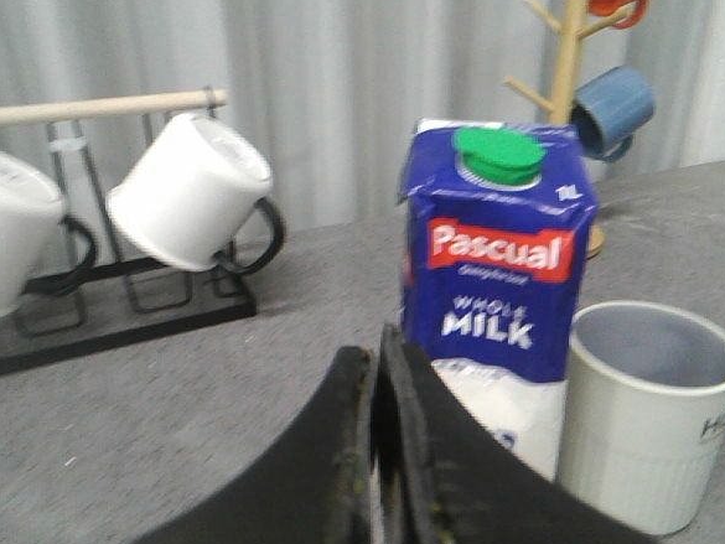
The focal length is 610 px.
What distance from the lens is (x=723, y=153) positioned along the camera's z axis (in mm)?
899

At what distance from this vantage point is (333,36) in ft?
2.085

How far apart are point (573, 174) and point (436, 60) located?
1.600 ft

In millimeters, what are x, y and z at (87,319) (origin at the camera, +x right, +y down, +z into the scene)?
(-227, 38, 512)

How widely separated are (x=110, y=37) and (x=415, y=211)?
0.456 m

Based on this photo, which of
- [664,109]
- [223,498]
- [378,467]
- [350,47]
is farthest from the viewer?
[664,109]

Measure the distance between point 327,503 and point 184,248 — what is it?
1.336ft

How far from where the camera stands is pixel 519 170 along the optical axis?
23.1 centimetres

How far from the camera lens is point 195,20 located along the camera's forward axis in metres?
0.575

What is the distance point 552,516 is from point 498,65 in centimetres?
71.8

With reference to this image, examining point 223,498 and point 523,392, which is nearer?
point 223,498

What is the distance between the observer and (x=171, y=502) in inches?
13.71

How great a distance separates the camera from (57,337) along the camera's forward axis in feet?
1.604

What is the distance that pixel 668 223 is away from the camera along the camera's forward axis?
27.11 inches

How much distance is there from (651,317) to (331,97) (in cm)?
44.1

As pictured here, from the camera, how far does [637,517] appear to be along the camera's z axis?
31.1 centimetres

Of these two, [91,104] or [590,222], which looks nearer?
[590,222]

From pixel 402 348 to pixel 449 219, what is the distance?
0.414 feet

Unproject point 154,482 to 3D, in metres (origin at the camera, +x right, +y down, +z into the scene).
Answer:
(-0.120, 0.121, 0.362)

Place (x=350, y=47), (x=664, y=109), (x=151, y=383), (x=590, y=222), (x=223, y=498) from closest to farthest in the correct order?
(x=223, y=498)
(x=590, y=222)
(x=151, y=383)
(x=350, y=47)
(x=664, y=109)

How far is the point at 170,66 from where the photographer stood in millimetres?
590

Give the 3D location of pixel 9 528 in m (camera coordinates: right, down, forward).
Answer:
(-0.188, 0.136, 0.335)

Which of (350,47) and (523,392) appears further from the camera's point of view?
(350,47)
